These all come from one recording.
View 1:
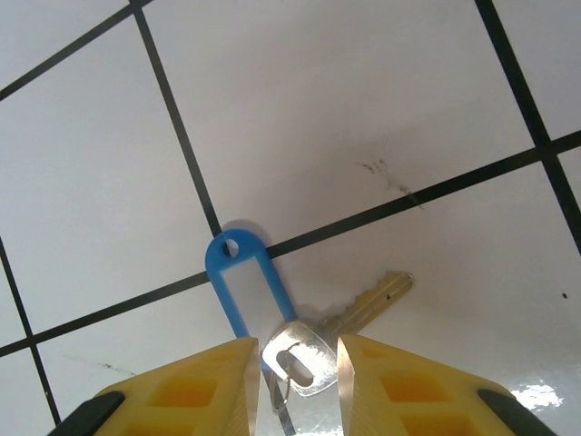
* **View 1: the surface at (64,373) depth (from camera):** 14.7 cm
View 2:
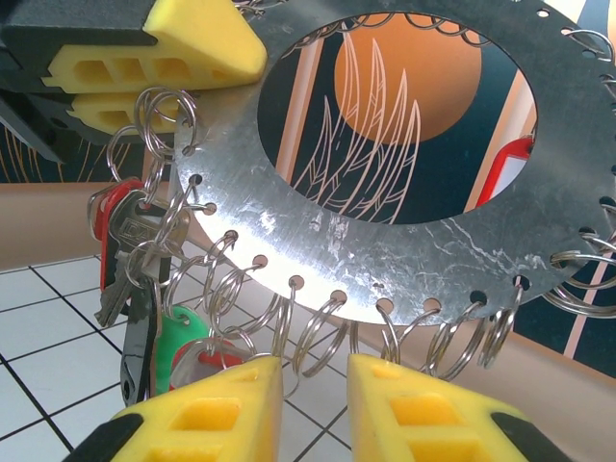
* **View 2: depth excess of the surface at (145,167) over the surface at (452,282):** 69.0 cm
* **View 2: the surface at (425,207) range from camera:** 57.4 cm
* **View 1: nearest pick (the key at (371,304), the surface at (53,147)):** the key at (371,304)
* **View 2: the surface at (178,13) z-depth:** 10.4 cm
